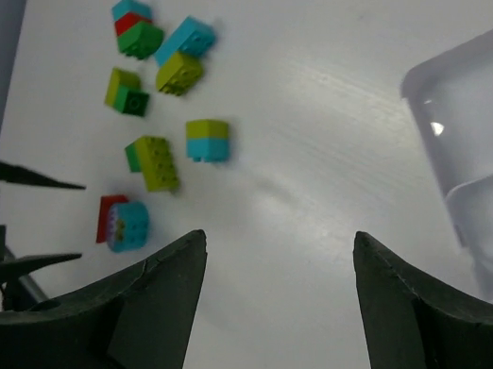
For the longest reach from an image edge to the red lego near (x=107, y=201), should the arm enter from the right or left edge?
Answer:
Right.
If the robot turns its camera a little to the right, does the green brick near (x=140, y=41) move toward the middle of the view?
Answer:
No.
